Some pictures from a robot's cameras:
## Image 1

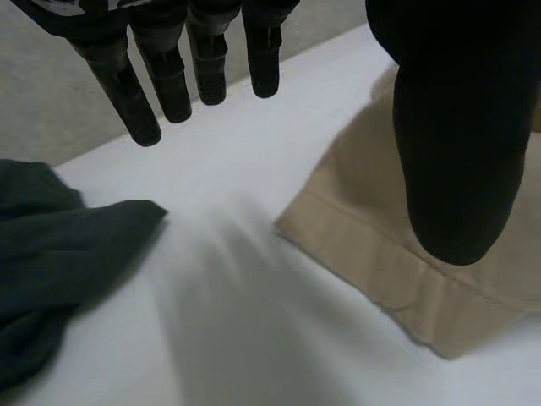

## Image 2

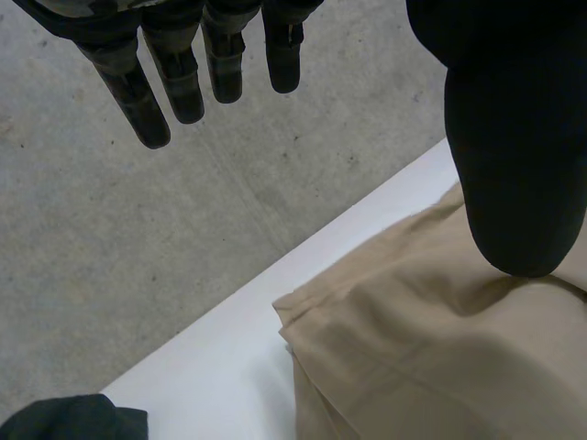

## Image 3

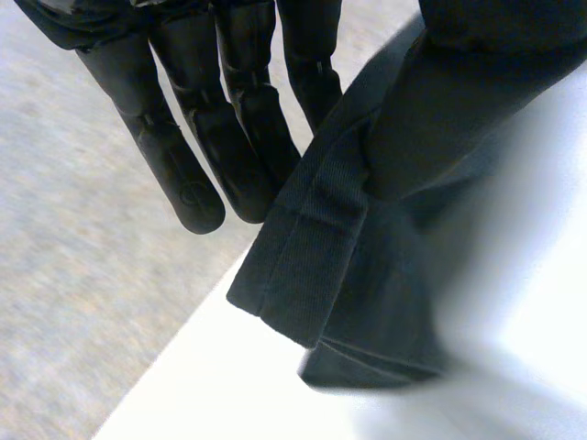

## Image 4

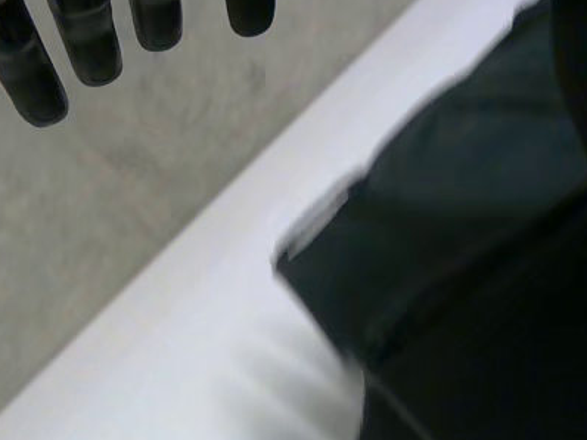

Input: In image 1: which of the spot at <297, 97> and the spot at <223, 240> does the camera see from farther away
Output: The spot at <297, 97>.
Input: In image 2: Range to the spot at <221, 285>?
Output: 24.7 inches.
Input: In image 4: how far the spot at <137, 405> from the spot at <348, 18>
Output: 22.2 inches.
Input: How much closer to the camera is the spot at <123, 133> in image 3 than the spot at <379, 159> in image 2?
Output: 5.3 inches.
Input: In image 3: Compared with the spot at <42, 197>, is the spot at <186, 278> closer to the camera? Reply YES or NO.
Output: NO.
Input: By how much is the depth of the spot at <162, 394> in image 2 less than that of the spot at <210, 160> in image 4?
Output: 10.9 inches.
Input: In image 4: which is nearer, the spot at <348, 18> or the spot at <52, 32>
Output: The spot at <52, 32>.
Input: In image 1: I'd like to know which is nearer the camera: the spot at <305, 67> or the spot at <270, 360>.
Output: The spot at <270, 360>.
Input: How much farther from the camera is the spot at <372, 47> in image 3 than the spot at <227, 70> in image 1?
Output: 4.7 inches.
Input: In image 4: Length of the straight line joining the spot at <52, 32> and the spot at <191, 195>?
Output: 8.9 inches.
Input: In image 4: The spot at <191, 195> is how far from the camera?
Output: 26.7 inches.
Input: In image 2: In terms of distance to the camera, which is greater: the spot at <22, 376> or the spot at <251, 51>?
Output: The spot at <251, 51>.
